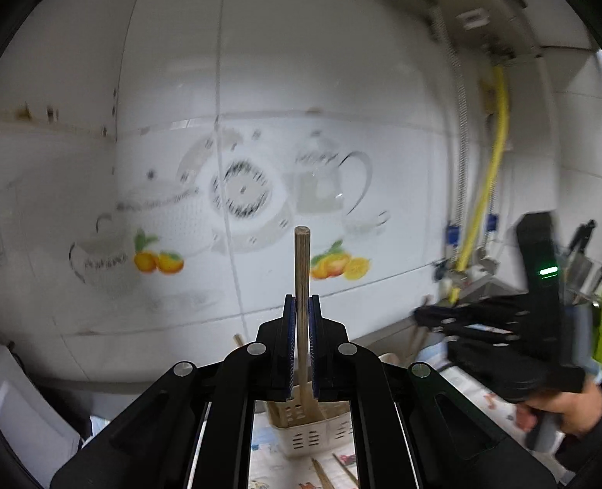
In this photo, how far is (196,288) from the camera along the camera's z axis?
0.908 feet

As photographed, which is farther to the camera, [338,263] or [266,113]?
[338,263]

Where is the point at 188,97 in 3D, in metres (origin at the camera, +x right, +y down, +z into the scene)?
(-0.125, -0.162, 0.206)

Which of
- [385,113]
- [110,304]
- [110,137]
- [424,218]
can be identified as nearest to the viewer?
[110,137]

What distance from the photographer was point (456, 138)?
0.353 metres

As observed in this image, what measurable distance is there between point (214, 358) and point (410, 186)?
16.03 inches

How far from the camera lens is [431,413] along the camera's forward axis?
47 millimetres

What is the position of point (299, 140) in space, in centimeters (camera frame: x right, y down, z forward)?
(-0.1, -12.4, 26.6)

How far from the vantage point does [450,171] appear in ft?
1.207

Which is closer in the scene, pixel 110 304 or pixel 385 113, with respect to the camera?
pixel 110 304

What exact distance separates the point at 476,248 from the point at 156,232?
0.604 m

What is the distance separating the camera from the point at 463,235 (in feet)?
1.394

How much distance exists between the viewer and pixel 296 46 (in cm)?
22.3

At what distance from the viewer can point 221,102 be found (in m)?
0.221

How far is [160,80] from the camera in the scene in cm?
18.5

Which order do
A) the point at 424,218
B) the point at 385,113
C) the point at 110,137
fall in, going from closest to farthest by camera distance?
the point at 110,137, the point at 385,113, the point at 424,218

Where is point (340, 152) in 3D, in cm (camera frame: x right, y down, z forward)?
(5.0, -11.8, 28.7)

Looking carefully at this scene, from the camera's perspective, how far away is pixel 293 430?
219 mm

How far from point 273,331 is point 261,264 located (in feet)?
0.682

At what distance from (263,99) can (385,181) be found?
20.2 cm

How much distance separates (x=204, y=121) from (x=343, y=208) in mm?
206

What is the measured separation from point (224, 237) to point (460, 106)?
1.342ft

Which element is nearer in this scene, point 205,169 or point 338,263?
point 205,169
